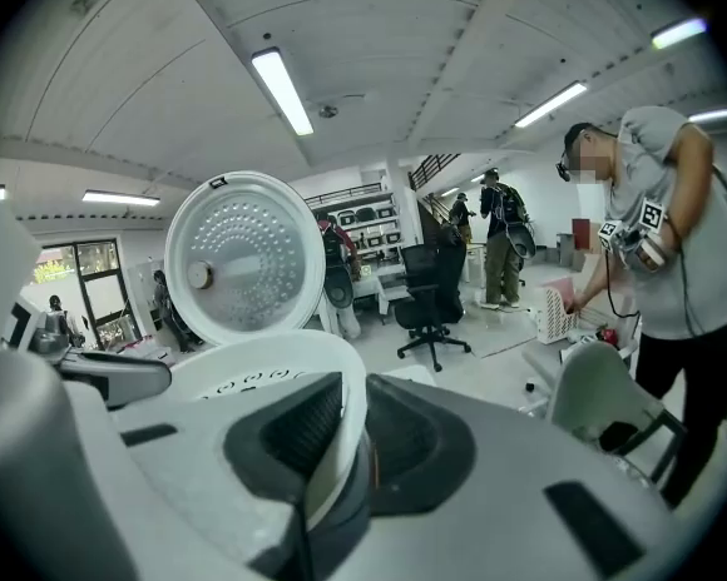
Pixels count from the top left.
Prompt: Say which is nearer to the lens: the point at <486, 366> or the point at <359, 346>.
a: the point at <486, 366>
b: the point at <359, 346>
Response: a

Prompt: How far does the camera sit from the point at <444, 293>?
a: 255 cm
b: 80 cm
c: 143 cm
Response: c

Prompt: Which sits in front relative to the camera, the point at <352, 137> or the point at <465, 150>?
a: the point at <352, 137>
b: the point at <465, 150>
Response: a

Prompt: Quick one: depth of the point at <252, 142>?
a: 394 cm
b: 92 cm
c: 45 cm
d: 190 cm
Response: d

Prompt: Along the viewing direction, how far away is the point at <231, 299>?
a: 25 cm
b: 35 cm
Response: a

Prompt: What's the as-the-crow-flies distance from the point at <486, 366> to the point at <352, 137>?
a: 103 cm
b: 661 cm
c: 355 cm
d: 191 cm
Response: c

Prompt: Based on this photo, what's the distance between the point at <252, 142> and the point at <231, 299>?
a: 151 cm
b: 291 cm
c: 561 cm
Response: b

